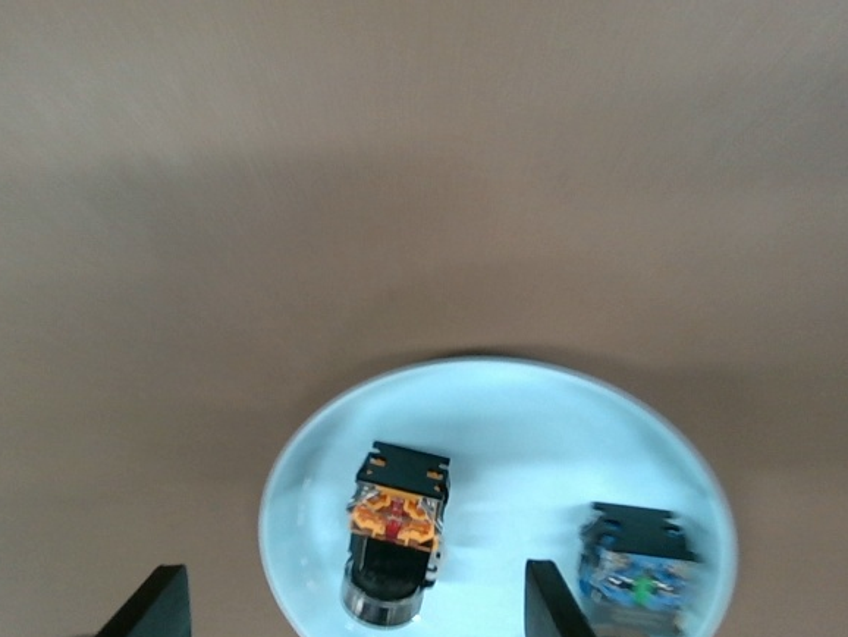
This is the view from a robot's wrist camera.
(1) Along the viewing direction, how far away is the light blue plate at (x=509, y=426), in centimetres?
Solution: 22.2
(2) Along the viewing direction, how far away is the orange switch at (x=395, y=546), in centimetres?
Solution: 21.8
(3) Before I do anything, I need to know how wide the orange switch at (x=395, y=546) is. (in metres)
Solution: 0.035
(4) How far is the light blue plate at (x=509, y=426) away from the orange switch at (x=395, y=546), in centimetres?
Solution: 6.4
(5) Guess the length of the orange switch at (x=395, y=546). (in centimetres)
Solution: 7.1
